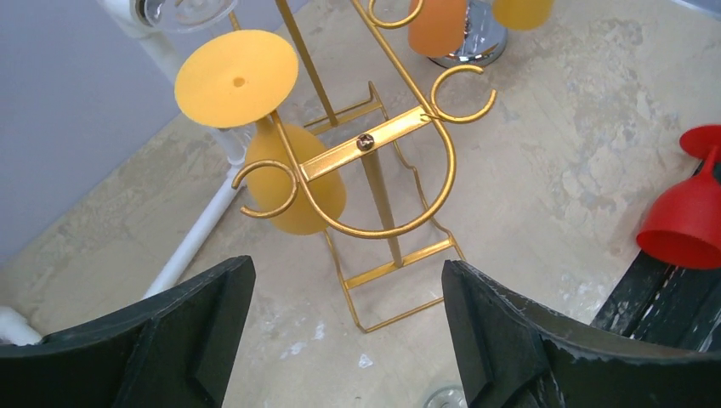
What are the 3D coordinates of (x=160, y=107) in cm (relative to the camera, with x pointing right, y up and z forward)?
(-35.0, 16.9, 61.6)

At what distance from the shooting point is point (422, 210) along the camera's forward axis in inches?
20.66

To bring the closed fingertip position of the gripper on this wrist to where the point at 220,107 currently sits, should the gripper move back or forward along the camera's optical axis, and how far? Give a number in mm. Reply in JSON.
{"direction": "forward", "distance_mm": 61}

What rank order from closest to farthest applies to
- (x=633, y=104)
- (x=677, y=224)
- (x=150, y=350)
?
(x=150, y=350) → (x=677, y=224) → (x=633, y=104)

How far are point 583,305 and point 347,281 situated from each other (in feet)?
0.977

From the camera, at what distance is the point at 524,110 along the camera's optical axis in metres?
0.567

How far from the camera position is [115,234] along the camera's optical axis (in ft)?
1.867

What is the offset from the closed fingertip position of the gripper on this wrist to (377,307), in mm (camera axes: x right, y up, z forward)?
(23, -108, 333)

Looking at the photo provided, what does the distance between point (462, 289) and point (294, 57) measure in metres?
0.168

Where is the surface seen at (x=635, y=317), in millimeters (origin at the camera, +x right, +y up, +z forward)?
(329, -135, 441)

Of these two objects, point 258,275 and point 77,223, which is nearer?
point 258,275

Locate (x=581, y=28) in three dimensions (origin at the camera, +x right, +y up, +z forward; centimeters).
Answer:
(36.6, 30.3, 61.3)

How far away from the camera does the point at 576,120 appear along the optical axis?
1.805 ft

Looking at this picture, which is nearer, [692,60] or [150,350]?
[150,350]

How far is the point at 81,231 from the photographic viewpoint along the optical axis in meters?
0.578

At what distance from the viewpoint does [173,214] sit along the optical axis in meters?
0.570

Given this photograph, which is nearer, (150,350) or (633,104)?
(150,350)

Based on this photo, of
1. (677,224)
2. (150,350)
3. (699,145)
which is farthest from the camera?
(699,145)

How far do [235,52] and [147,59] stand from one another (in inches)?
17.27

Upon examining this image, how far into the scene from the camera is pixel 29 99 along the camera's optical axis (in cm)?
47.8

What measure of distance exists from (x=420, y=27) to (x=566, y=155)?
10.99 inches

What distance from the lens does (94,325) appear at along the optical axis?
0.081 metres

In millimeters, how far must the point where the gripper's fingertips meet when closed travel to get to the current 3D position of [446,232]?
350

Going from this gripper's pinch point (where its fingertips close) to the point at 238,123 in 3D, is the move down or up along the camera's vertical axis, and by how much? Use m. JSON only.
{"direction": "up", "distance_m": 0.071}

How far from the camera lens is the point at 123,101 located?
567 mm

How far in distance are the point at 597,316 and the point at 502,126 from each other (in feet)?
0.964

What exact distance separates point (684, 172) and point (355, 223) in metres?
0.463
